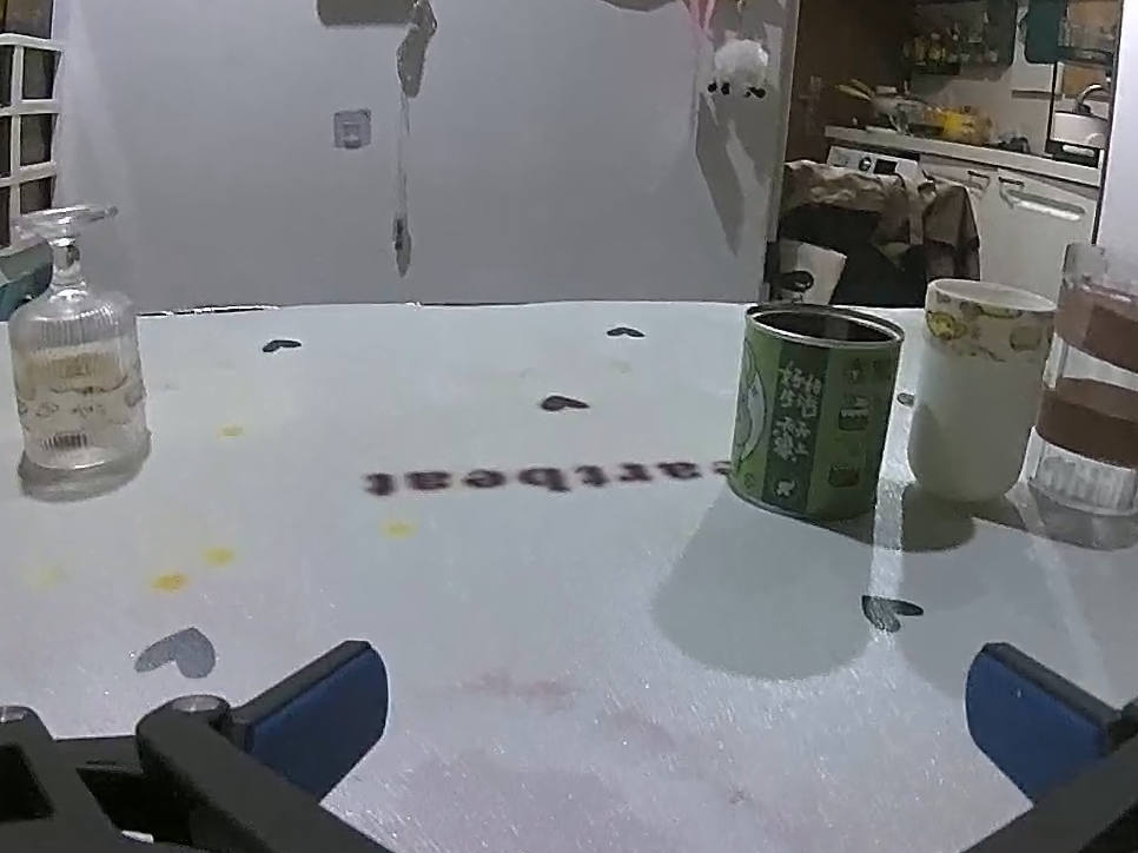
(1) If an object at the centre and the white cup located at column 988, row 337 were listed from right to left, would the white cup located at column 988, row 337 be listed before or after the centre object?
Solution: before
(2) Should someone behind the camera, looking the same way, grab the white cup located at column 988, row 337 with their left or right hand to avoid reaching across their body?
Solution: right
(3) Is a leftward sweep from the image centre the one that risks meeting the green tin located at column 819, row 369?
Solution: no
